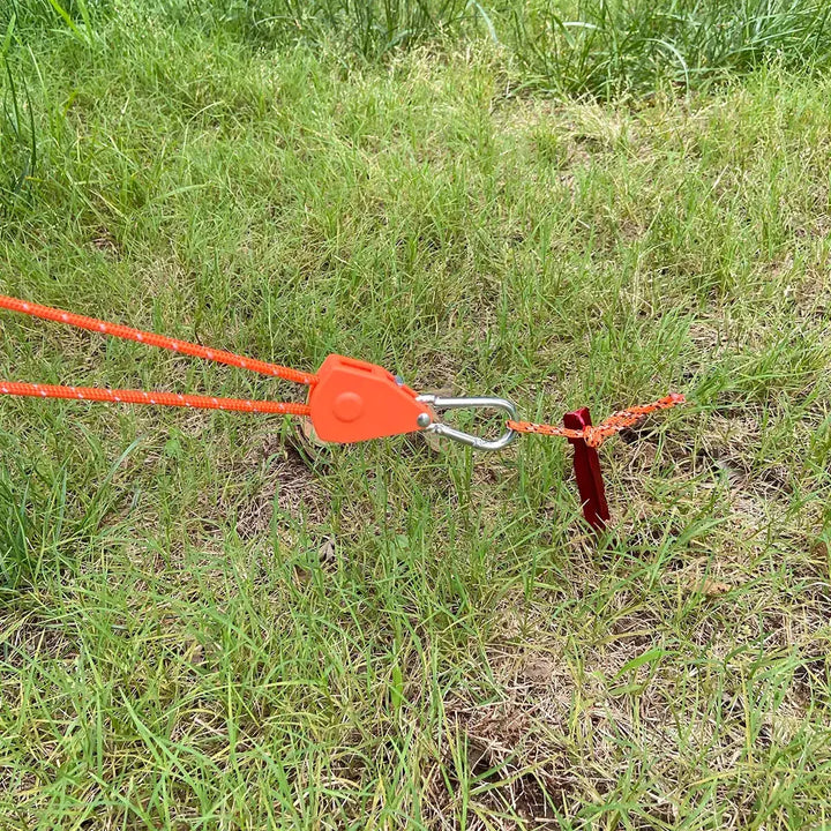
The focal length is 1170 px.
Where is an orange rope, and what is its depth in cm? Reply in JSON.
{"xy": [603, 427], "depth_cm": 61.6}
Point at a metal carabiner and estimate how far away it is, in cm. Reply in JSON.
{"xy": [473, 405], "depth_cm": 59.5}
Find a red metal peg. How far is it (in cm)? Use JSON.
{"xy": [588, 472], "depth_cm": 62.8}
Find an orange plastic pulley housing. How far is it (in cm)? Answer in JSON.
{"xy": [362, 403], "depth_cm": 59.8}
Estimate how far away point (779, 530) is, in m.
0.652
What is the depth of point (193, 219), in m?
0.818
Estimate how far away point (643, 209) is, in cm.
83.1
